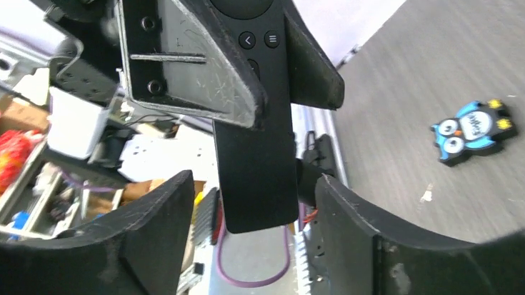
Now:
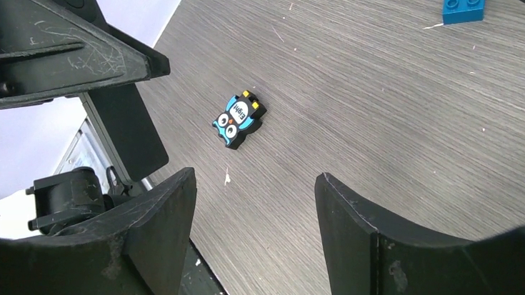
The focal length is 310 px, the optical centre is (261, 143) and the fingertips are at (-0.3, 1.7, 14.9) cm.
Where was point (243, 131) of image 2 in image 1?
[470, 150]
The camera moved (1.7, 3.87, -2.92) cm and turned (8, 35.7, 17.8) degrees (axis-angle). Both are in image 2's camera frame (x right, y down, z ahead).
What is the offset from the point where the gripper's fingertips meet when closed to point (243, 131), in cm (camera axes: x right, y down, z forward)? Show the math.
Same point in image 1: (470, 150)
Lens distortion: small
With the camera's turn undone = (470, 150) rotated by (-8, -35.7, -17.8) degrees = (254, 163)
Shift in y = 163 - 131 = 32 px
Pixels from centre = 163 - 143 = 20 px
Depth = (focal length · move down - pixels from centre · move ahead) / shift = (310 · 3.87 - 20 · (-2.92)) / 32 = (1199.7 - (-58.4)) / 32 = 1258.1 / 32 = 39.3 cm
Right of the camera = (x - centre x) · depth / focal length = (243 - 261) · 39.3 / 310 = -2.3 cm
Down from the camera = (y - centre y) · depth / focal length = (131 - 143) · 39.3 / 310 = -1.5 cm
Offset = (right, down, depth) - fingertips = (-2.3, -1.5, 39.3) - (-0.3, 1.7, 14.9) = (-2.0, -3.2, 24.4) cm
Is that point where the fingertips would close? no
